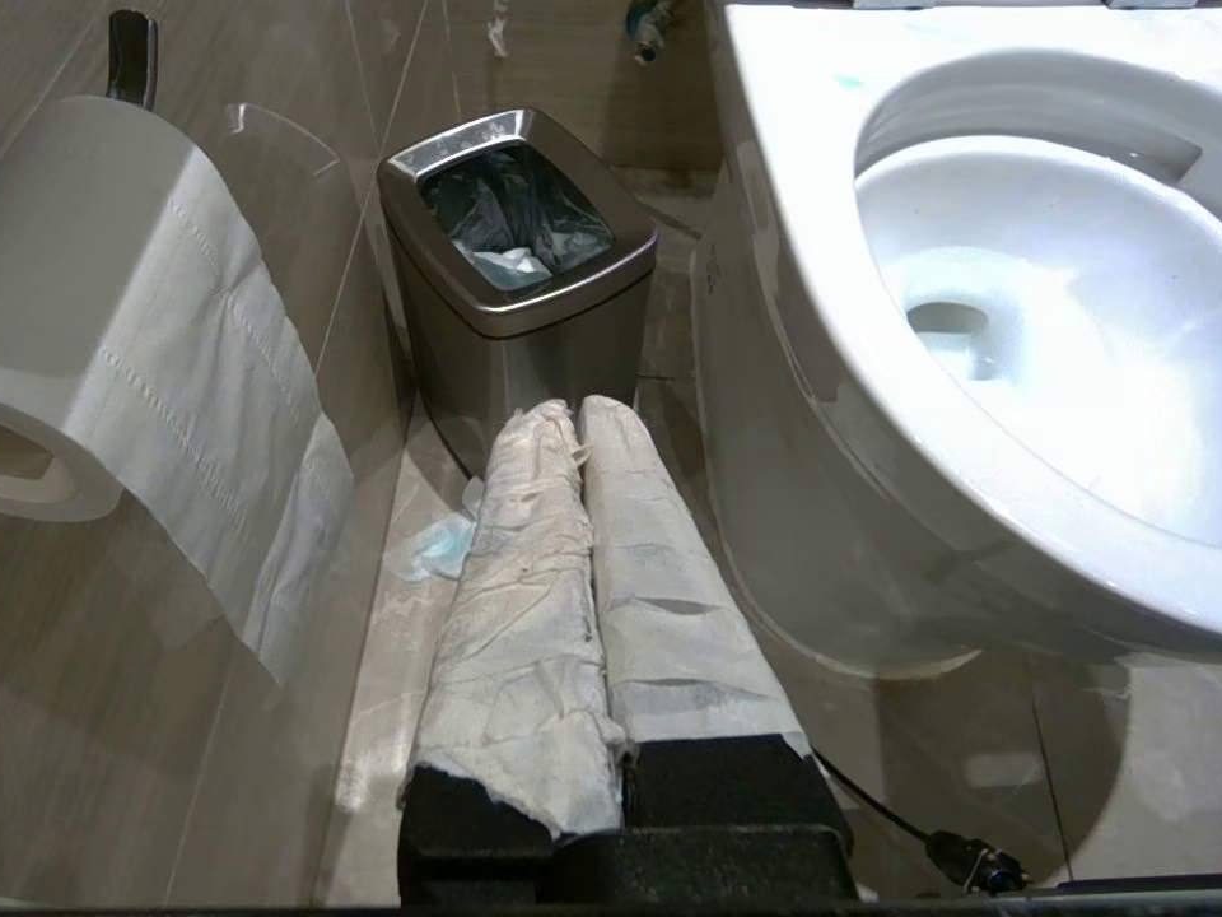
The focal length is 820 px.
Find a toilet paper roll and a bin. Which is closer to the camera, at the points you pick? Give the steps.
Toilet paper roll: pixel (88, 316), depth ≈ 20.2 cm
Bin: pixel (523, 322), depth ≈ 63.2 cm
Depths: 20.2 < 63.2
Answer: toilet paper roll
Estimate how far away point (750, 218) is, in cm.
54.9
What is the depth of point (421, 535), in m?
0.865
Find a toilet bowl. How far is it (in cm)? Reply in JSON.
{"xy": [998, 291], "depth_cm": 65.5}
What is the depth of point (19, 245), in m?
0.202
